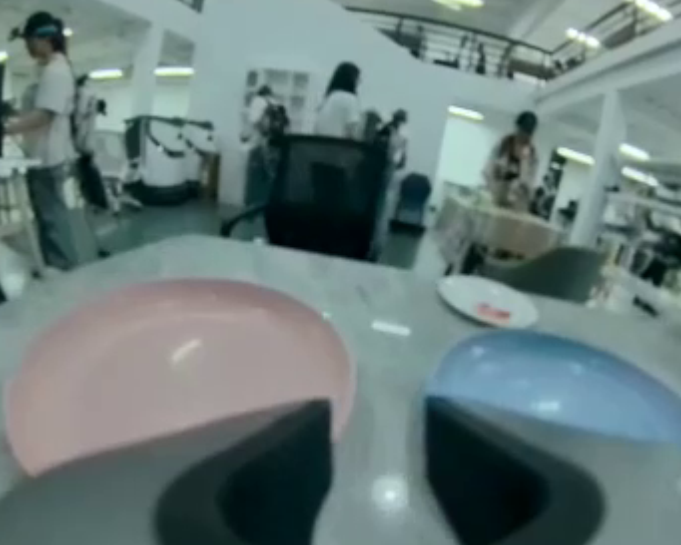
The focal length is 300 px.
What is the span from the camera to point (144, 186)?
3085 mm

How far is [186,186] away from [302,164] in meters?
2.945

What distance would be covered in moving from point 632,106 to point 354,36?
3510mm

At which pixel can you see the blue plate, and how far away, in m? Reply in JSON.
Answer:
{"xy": [564, 386], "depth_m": 0.242}

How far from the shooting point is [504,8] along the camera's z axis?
5162mm

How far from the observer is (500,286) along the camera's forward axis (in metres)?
0.461

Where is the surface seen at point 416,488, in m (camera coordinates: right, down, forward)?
(0.045, 0.139, 0.167)

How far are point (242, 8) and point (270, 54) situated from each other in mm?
875

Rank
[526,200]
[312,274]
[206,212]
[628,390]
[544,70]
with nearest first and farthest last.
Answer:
[628,390] < [312,274] < [526,200] < [206,212] < [544,70]

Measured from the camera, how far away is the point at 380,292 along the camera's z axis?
422mm

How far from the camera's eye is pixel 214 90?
3619mm

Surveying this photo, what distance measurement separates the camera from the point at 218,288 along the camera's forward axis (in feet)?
1.038

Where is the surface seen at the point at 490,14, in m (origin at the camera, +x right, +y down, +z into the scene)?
(3.587, -6.444, 5.404)

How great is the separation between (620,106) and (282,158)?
3634mm

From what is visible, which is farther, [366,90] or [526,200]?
[366,90]

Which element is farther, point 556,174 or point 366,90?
point 556,174

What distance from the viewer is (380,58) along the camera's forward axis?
3.308 meters

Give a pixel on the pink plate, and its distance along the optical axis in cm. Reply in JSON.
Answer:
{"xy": [164, 368], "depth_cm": 22.8}

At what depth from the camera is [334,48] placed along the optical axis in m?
3.294
